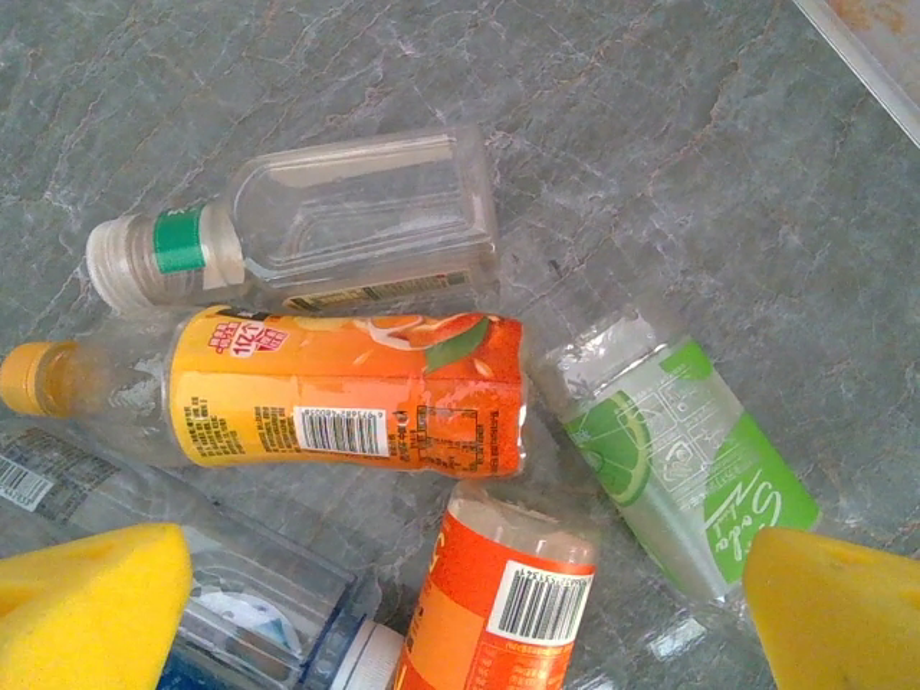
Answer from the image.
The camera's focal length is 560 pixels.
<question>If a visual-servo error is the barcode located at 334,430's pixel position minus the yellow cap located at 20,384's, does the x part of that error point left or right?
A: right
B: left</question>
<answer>A</answer>
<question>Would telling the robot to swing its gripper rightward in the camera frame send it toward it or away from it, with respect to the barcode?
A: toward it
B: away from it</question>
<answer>B</answer>
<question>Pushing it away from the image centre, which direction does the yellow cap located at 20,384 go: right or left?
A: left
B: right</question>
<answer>A</answer>
